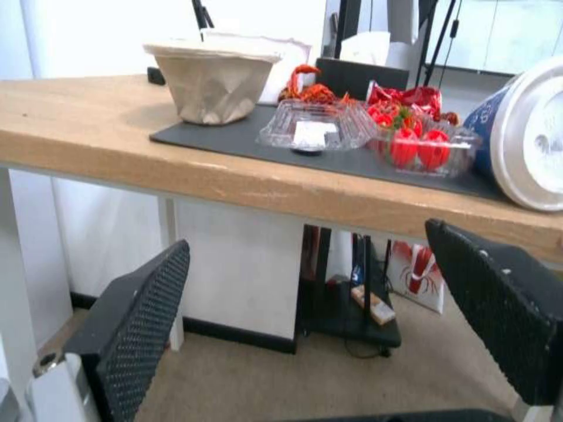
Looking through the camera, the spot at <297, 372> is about 102.9 centimeters away.
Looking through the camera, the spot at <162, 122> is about 33.3 centimeters away.
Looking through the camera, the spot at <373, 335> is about 110.3 centimeters away.
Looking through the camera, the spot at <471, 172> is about 28.1 centimeters away.
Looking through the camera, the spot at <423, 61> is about 224.4 centimeters away.
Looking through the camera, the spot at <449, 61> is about 227.8 centimeters away.
